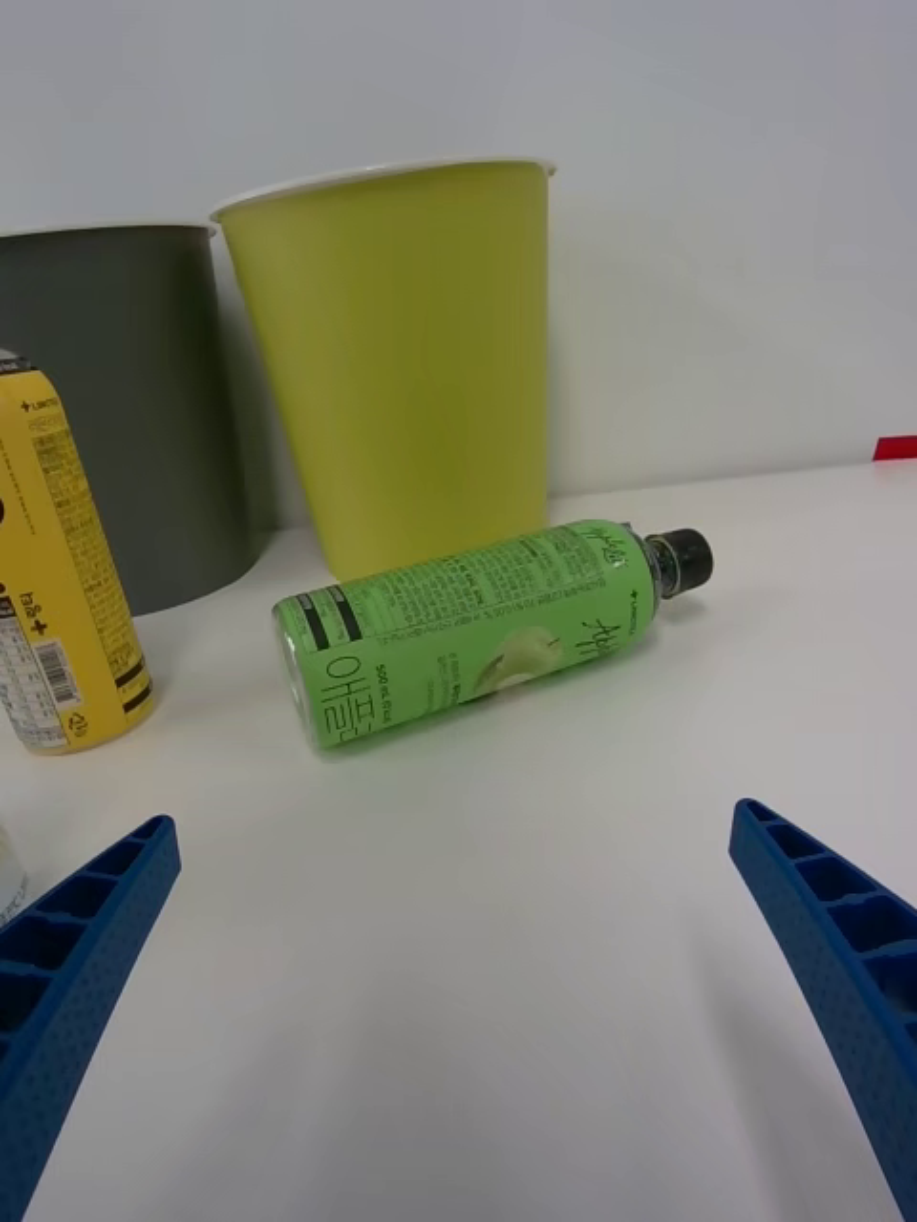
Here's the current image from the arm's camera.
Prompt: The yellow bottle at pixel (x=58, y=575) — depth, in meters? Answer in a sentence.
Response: The distance between the lens and the yellow bottle at pixel (x=58, y=575) is 0.312 m.

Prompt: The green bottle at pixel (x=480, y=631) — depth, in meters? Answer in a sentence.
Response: The distance between the lens and the green bottle at pixel (x=480, y=631) is 0.304 m.

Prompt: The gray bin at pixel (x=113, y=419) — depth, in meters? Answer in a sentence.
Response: The distance between the lens and the gray bin at pixel (x=113, y=419) is 0.440 m.

